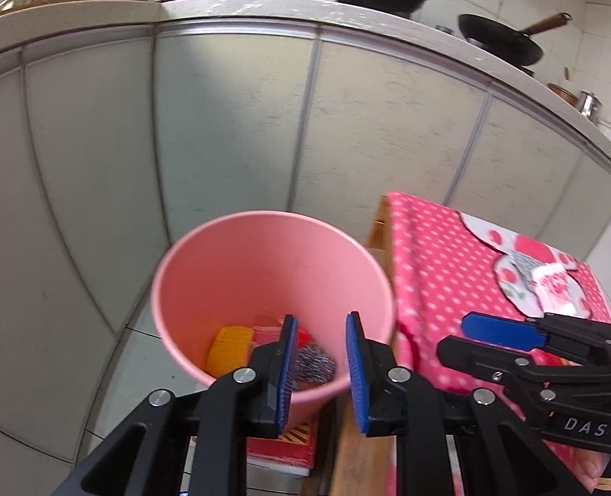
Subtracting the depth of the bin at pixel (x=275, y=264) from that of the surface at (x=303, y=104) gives 17.4 cm.
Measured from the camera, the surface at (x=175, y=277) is 25.1 cm away.
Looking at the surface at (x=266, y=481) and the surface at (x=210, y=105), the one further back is the surface at (x=210, y=105).
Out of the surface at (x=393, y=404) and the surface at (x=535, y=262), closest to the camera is the surface at (x=393, y=404).
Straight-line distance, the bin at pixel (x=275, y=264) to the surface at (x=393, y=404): 30.4 cm.
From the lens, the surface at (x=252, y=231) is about 32.8 cm away.
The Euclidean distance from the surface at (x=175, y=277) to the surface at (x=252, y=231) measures 11.1 cm.
